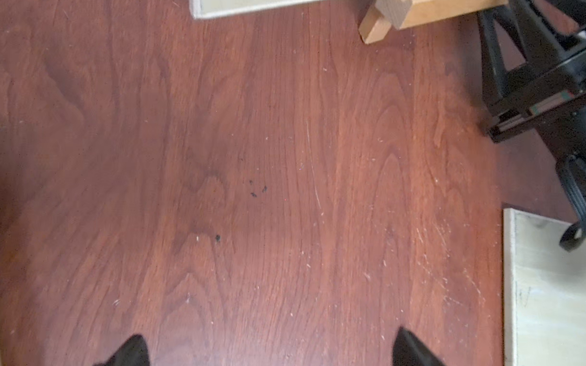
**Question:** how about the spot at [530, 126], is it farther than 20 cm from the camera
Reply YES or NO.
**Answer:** YES.

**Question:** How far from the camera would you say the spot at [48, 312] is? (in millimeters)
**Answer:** 165 mm.

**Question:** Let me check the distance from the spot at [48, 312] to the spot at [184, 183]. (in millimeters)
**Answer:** 92 mm.

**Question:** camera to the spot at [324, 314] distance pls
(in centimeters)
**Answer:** 22.3 cm.

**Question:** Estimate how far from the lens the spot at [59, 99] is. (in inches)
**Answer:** 6.9 in.

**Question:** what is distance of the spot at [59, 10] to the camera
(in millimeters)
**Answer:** 178 mm.

